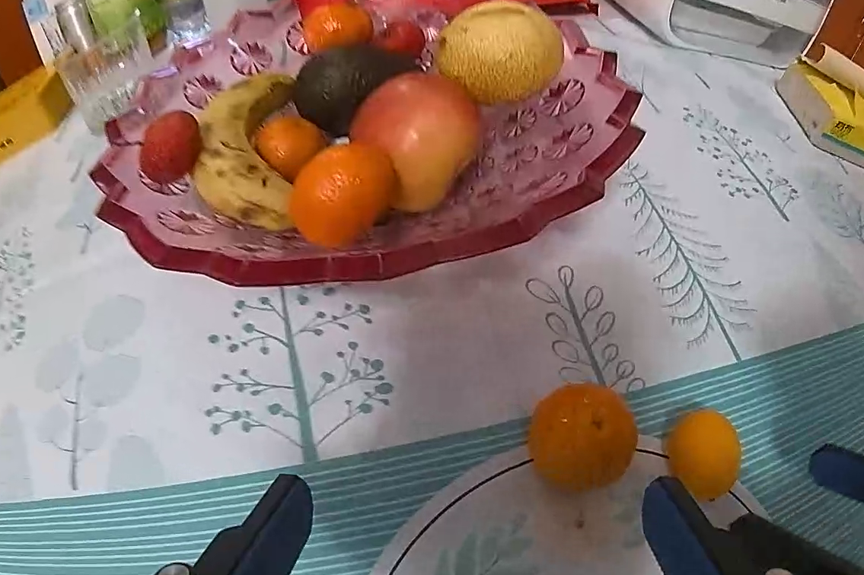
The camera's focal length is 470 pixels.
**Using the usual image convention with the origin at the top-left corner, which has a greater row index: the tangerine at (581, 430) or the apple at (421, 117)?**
the tangerine

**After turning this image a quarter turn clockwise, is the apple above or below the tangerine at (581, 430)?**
above

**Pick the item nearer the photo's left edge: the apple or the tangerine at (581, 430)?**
the apple

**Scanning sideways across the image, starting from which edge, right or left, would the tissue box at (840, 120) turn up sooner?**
right

